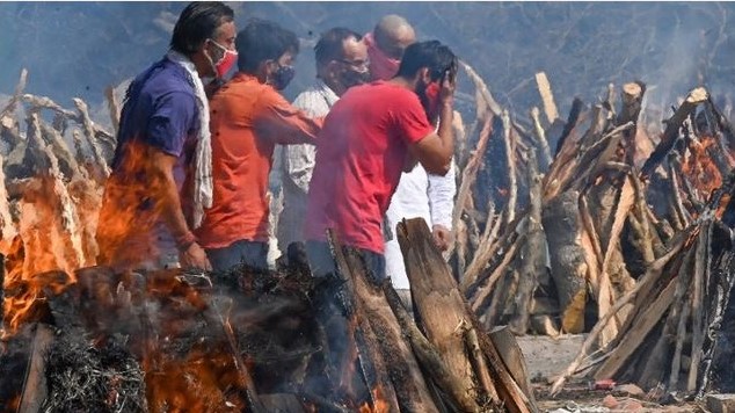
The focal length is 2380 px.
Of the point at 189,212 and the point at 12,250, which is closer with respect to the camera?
the point at 12,250

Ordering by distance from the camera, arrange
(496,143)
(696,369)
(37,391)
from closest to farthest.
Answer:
(37,391), (696,369), (496,143)

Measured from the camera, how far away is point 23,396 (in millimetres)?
8180

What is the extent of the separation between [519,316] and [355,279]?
32.2 feet

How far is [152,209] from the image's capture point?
11.0m

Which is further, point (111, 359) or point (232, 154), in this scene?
point (232, 154)

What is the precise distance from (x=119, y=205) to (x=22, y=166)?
30.9 feet

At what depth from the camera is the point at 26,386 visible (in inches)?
324

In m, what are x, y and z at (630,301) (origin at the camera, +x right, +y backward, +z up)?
(1.87, -16.98, -0.67)

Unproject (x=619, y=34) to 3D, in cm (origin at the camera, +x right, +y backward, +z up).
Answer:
(643, -6081, 439)

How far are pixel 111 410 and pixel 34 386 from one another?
0.28 meters

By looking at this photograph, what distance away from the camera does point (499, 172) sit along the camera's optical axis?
86.9ft

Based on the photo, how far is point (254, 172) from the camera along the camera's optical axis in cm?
1223

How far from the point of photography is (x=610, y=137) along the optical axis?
20.9 meters

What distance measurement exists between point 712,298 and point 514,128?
472 inches

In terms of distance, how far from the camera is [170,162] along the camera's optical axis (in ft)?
35.7

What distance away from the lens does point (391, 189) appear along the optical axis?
13.1 metres

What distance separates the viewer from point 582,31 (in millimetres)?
61344

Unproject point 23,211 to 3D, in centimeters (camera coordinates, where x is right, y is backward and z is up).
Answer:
(-218, -1512, -3)

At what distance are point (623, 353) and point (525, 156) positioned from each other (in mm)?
8528

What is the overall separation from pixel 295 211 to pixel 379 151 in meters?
2.98

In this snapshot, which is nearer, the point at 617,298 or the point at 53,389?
the point at 53,389

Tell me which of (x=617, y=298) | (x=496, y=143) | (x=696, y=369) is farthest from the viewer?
(x=496, y=143)
